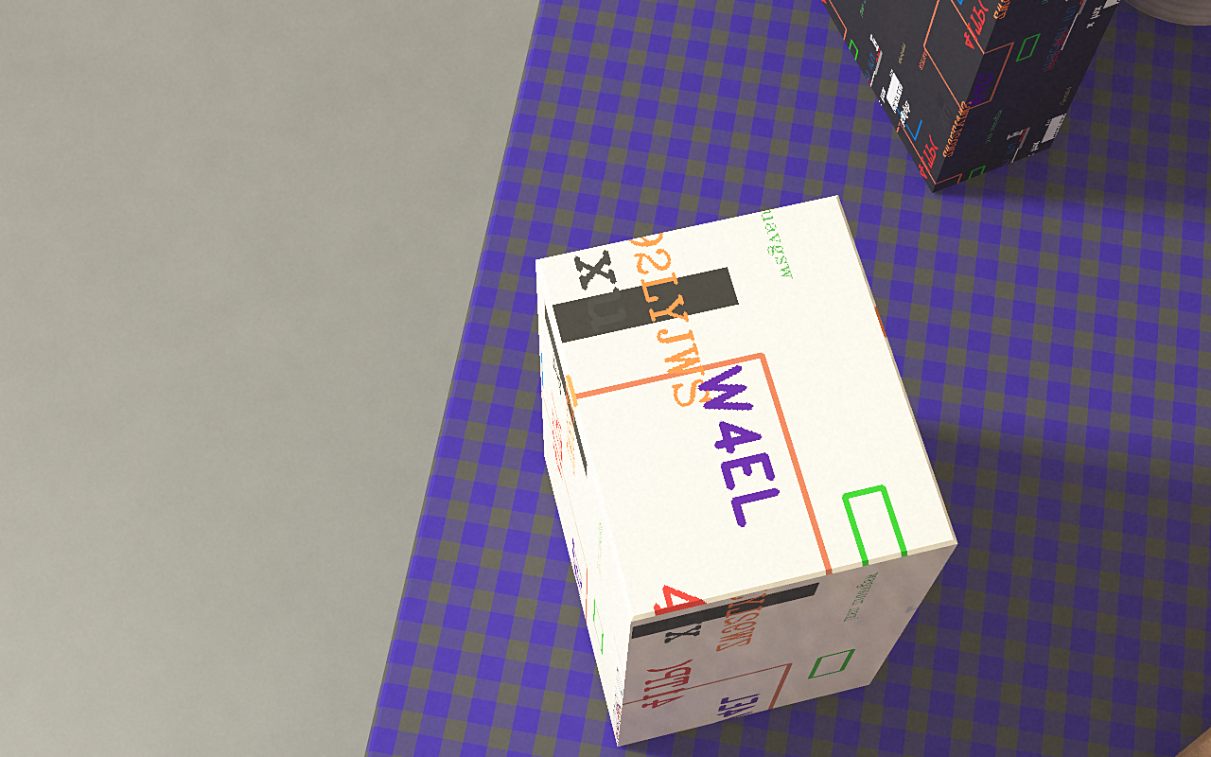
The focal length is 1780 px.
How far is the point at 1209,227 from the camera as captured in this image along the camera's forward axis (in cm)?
49.9

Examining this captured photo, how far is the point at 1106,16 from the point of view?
0.448 m

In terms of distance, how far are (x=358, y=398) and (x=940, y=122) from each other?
3.117ft

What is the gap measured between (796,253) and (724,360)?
29 millimetres

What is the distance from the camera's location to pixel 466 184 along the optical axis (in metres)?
1.458

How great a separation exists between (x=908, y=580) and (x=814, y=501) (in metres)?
0.030

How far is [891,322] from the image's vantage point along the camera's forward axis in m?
0.486

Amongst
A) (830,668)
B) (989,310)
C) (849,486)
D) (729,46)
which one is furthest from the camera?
(729,46)

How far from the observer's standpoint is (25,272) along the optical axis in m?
1.420

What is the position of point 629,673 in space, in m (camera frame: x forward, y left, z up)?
(0.371, -0.005, -0.062)

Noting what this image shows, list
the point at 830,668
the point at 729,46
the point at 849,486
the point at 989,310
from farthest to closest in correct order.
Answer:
the point at 729,46 > the point at 989,310 > the point at 830,668 > the point at 849,486

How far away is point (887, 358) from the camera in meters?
0.356

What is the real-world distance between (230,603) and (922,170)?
3.016 ft

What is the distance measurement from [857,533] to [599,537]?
5.3 cm

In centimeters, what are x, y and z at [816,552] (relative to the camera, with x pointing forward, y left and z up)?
(34.0, -4.0, -3.3)

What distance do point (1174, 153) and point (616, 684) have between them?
0.772 feet

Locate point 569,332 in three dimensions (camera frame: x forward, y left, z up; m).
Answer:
(0.357, 0.007, 0.009)

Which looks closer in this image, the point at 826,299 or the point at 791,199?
the point at 826,299

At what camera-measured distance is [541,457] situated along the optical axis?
468mm

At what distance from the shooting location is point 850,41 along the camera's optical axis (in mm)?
517

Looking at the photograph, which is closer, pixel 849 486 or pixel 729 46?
pixel 849 486

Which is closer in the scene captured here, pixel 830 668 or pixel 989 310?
pixel 830 668

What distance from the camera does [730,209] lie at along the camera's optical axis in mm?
499
